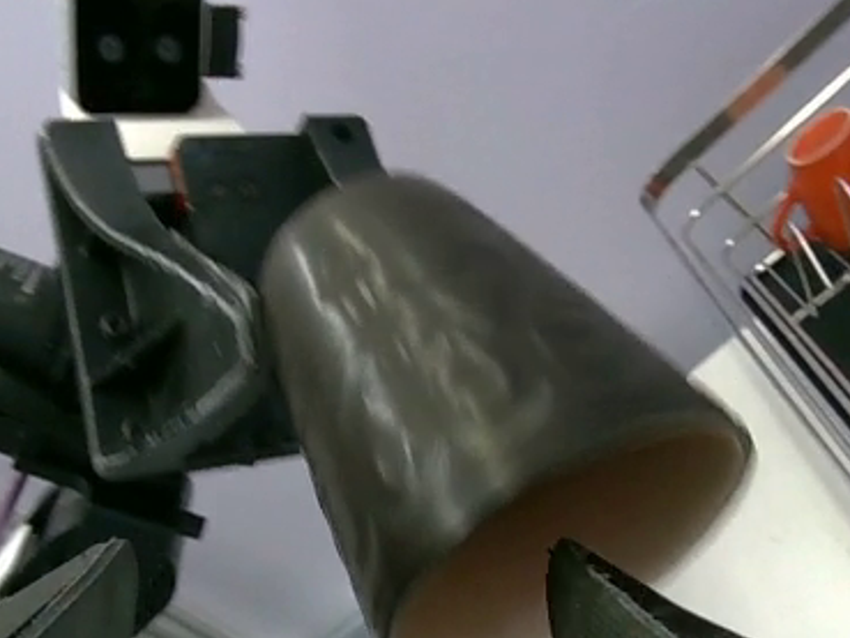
Which vertical rule-of-thirds line is the orange cup @ <846, 146> farther from: right or left?
a. left
b. right
a
If I drag the brown cup @ <482, 418> straight away from the orange cup @ <846, 146>, which way does it move in the image, right or left?
a. right
b. left
b
With only the camera's flash lighting them and equally reflective surfaces, which should I tell someone will look brighter, the orange cup @ <846, 146> or the brown cup @ <482, 418>?
a. the brown cup
b. the orange cup
a
